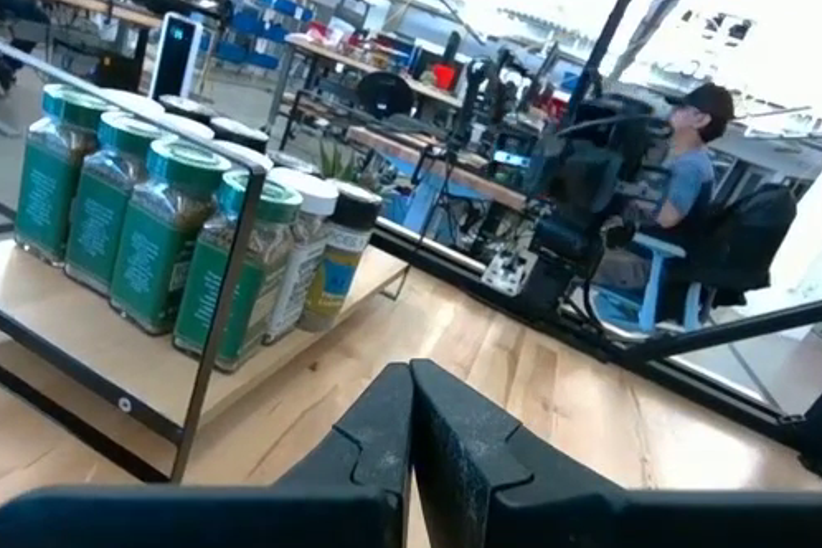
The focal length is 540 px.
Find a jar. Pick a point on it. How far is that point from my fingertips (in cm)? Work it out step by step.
Where the fingertips would meet: at (411, 383), depth: about 11.0 cm
Jar: at (172, 205), depth: about 28.6 cm
Ahead = object depth - fingertip depth = 28.6 - 11.0 = 17.6 cm
Right of the fingertips: about -11.2 cm
Down from the fingertips: about -6.4 cm
Straight-line distance = sqrt(ahead^2 + right^2 + down^2) = sqrt(17.6^2 + (-11.2)^2 + (-6.4)^2) = 21.8 cm
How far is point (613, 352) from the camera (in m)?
0.72
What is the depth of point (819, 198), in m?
3.15
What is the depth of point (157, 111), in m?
0.37
